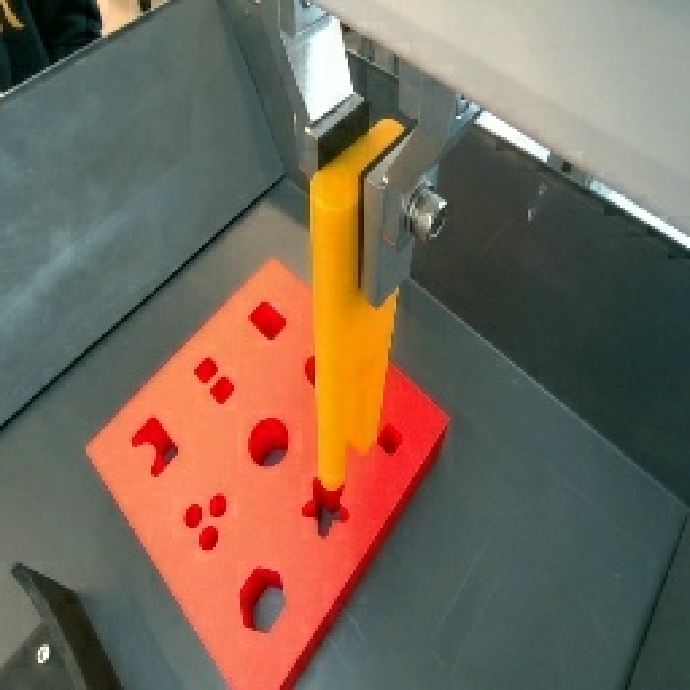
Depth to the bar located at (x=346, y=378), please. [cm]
Maybe 18.1 centimetres.
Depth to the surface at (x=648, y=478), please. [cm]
Maybe 38.6 centimetres.
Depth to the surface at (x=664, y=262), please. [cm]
Maybe 32.2 centimetres.
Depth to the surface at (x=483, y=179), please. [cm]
Maybe 40.0 centimetres.
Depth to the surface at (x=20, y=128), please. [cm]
Maybe 40.9 centimetres.
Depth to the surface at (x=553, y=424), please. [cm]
Maybe 41.3 centimetres.
